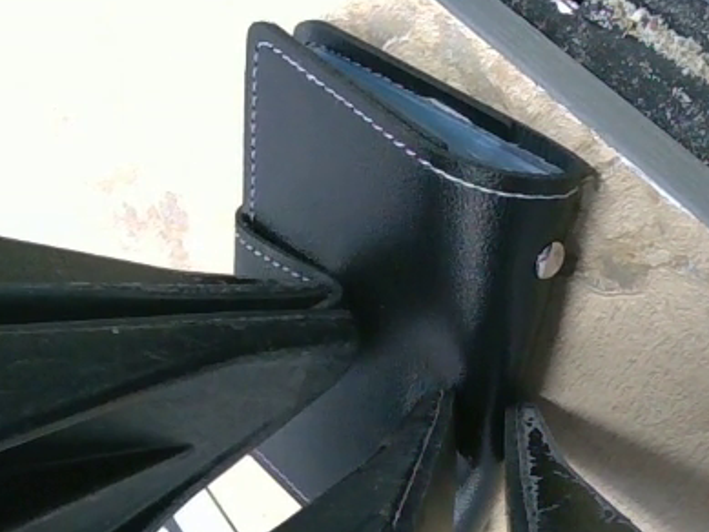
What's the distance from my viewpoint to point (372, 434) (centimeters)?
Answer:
Close to 16.2 centimeters.
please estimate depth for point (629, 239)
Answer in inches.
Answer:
It's about 4.7 inches away.
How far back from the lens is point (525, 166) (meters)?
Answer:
0.120 meters.
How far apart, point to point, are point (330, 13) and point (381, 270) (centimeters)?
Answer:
5.5 centimeters or so.
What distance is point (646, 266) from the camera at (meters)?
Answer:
Maybe 0.117 meters.
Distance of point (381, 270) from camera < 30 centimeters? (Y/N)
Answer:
Y
